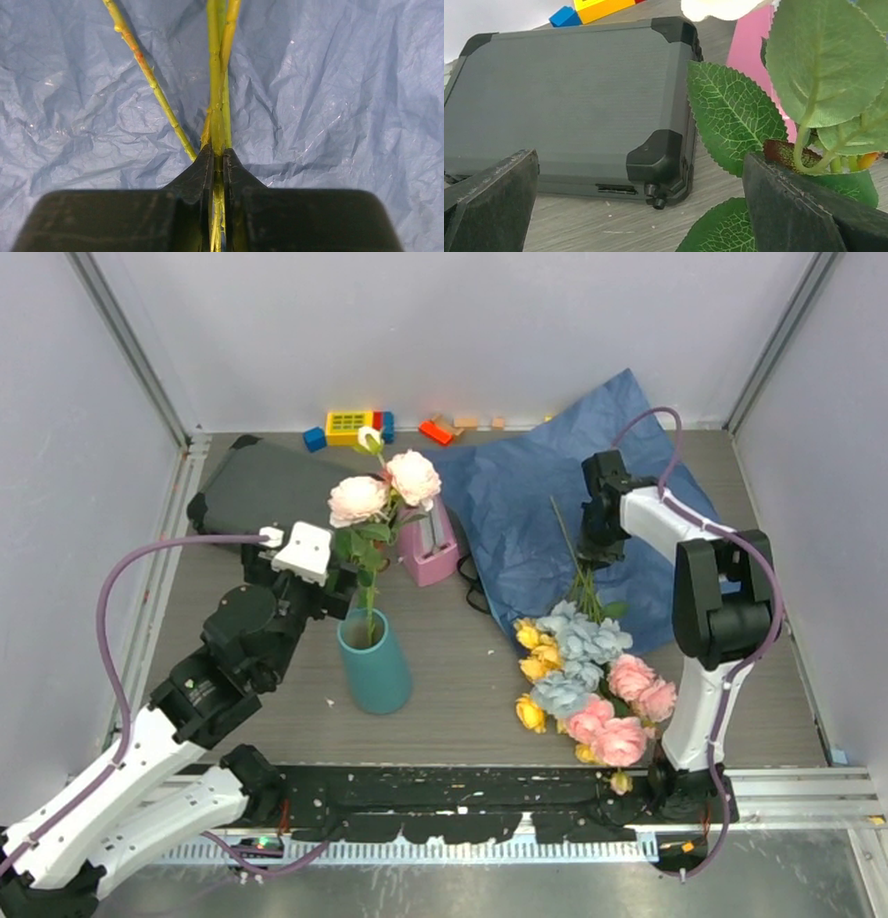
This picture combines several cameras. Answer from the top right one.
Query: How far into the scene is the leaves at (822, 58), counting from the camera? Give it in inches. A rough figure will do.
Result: The camera is 4 inches from the leaves at (822, 58).
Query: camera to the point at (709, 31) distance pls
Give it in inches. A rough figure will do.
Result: That's 23 inches.
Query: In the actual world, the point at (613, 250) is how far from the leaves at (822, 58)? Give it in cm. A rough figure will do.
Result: Just about 38 centimetres.
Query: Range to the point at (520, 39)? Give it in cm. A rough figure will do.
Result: Estimated at 51 centimetres.
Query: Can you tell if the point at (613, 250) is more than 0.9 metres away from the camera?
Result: Nope
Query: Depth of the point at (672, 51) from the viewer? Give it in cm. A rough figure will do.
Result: The camera is 43 centimetres from the point at (672, 51).
